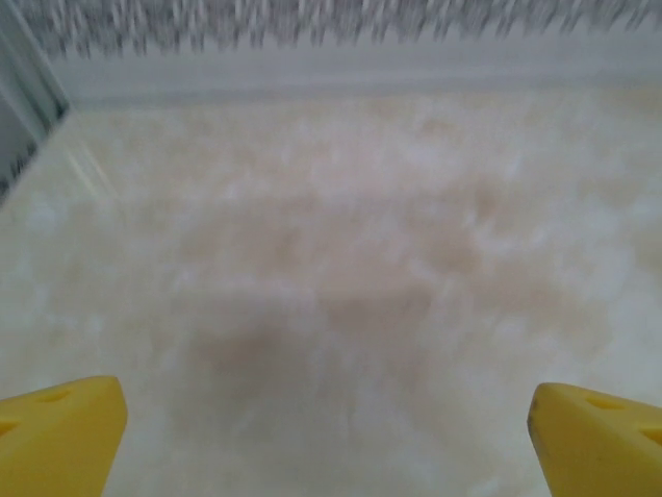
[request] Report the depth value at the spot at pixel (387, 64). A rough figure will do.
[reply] 414 mm
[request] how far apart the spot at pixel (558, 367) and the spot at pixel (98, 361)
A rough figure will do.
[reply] 258 mm
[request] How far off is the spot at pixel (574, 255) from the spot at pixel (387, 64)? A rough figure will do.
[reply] 262 mm
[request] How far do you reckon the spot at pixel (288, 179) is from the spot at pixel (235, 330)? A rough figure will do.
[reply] 137 mm
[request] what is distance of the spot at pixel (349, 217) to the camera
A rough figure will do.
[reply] 299 mm
